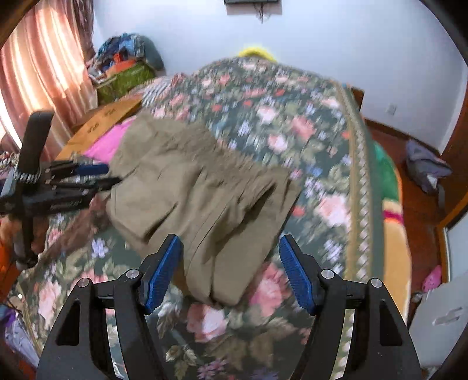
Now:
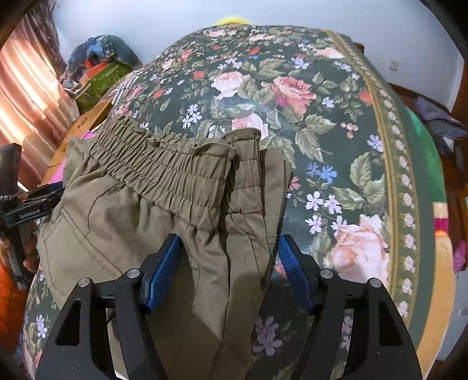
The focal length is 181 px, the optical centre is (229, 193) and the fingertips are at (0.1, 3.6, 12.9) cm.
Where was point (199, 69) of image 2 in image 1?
[247, 99]
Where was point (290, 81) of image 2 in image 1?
[302, 119]
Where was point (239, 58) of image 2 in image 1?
[272, 97]
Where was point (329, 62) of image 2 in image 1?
[328, 111]
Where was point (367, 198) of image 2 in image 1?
[337, 186]
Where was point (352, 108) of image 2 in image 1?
[336, 140]
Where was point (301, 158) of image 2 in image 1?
[302, 163]
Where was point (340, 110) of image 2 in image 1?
[328, 141]
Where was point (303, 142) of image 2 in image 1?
[305, 155]
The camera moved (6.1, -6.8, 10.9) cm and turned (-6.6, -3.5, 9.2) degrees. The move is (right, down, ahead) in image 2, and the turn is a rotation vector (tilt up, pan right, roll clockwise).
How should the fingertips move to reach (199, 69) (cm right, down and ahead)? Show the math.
Same point in image 1: (247, 99)
Lens distortion: too large to triangulate
Estimated depth ≈ 19.6 cm
Right of the camera ≈ -3.8 cm
Down from the camera ≈ -16.4 cm
Offset = (right, down, depth) - fingertips = (-3.8, -16.4, 19.6) - (0.1, 3.6, 12.9) = (-3.9, -20.0, 6.7) cm
Between the fingers? no
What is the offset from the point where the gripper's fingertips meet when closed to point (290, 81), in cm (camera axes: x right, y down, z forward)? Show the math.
Same point in image 1: (302, 119)
Lens distortion: too large to triangulate
Estimated depth ≈ 16.3 cm
Right of the camera ≈ 6.8 cm
Down from the camera ≈ -12.4 cm
Offset = (right, down, depth) - fingertips = (6.8, -12.4, 16.3) - (0.1, 3.6, 12.9) = (6.7, -16.0, 3.4) cm
Between the fingers? no
